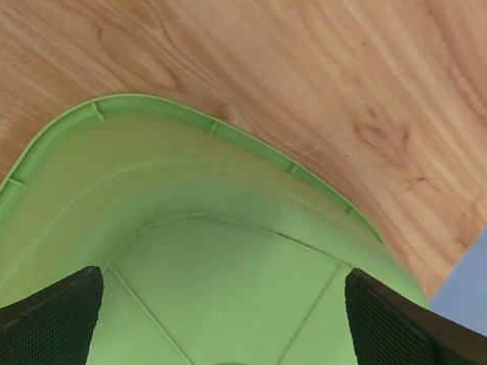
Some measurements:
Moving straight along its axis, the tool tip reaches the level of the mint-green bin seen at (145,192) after 1.6 inches.
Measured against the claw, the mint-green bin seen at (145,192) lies left.
